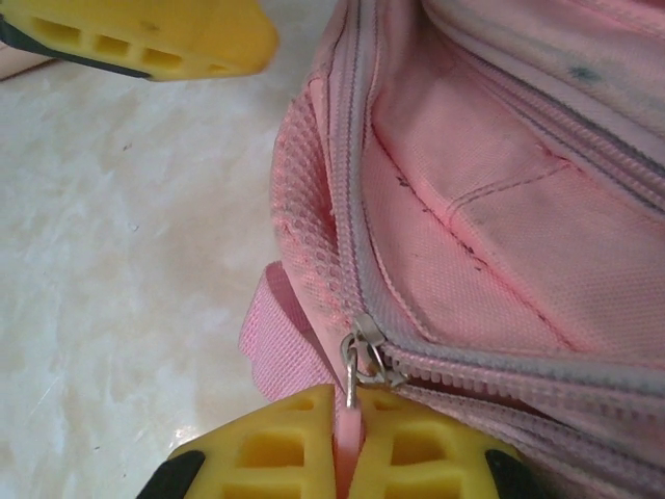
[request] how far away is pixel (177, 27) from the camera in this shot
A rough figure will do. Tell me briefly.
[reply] 0.10 m or so.
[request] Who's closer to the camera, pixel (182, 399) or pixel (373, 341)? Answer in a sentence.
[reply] Pixel (373, 341) is the nearer one.
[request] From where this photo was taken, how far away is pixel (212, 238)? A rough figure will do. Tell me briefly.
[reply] Around 0.17 m.
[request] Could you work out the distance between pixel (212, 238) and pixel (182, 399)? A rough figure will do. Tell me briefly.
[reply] About 0.06 m.
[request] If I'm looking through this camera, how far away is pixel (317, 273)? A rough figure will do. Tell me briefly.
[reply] Close to 0.10 m.
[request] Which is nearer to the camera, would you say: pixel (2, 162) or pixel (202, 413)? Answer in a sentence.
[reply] The closer one is pixel (202, 413).
